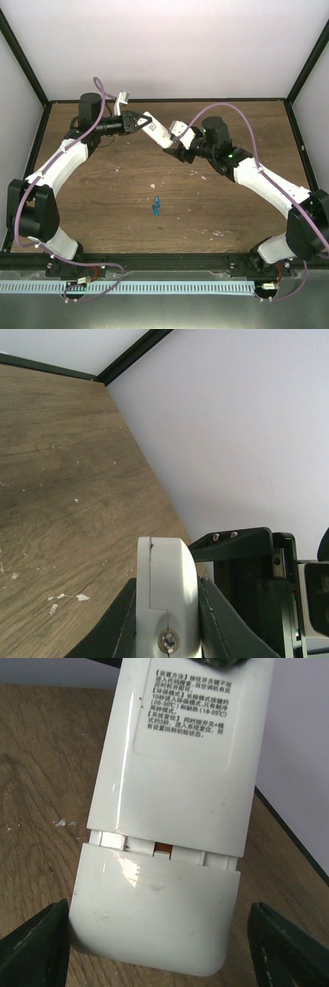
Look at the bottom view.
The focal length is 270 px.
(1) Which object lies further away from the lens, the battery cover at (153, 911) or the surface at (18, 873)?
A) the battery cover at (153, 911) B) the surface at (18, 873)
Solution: B) the surface at (18, 873)
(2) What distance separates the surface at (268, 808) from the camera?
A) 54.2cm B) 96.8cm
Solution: A) 54.2cm
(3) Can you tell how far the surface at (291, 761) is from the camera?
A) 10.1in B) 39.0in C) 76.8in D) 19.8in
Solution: D) 19.8in
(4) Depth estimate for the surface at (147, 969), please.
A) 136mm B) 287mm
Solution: B) 287mm
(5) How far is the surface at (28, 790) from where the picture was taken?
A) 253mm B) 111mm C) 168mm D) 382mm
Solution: D) 382mm
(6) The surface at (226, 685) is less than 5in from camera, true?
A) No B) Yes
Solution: B) Yes
